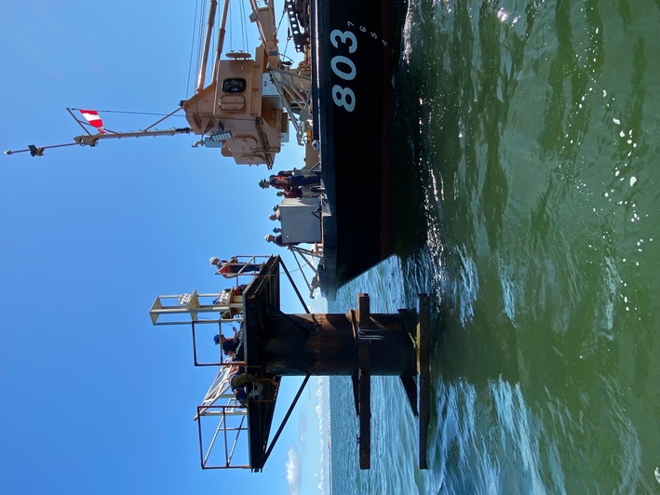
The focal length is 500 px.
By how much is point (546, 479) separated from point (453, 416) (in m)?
3.59

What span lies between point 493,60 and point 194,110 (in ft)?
38.9

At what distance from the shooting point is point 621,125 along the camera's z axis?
4.64 m

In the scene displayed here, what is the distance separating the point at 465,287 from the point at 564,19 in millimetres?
4457

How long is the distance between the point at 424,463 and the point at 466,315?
4.51 metres

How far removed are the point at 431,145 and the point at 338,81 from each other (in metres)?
2.63

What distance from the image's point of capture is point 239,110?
16.7 meters

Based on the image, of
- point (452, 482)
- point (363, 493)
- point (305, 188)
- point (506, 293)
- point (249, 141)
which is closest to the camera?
point (506, 293)

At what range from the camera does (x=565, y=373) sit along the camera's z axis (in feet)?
18.5

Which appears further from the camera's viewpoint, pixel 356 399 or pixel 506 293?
pixel 356 399

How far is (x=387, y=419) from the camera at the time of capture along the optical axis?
75.3ft

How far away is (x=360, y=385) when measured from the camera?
1009 centimetres

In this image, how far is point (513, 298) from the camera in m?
6.87

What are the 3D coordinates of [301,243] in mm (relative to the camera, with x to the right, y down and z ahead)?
(-809, -119, 14016)

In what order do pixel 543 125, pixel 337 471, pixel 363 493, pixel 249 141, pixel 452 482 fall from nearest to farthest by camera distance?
pixel 543 125
pixel 452 482
pixel 249 141
pixel 363 493
pixel 337 471

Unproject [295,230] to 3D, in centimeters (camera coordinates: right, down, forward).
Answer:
(-96, -48, 1392)

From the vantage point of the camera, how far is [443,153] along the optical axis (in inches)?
358

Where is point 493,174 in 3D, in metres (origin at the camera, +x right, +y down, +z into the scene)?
(2.37, -1.06, 7.28)

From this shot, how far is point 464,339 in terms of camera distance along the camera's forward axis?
8.81 metres

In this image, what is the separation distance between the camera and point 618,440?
4771 millimetres

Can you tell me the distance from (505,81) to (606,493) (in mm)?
5012

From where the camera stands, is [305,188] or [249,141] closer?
[305,188]
